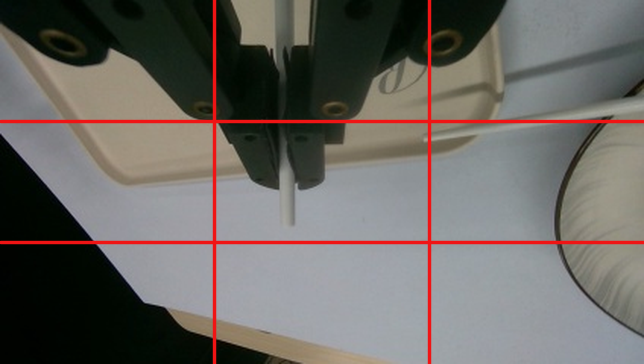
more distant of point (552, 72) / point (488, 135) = Point (488, 135)
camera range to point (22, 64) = 30 cm
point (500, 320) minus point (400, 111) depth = 6 cm
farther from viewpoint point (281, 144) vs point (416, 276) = Point (416, 276)
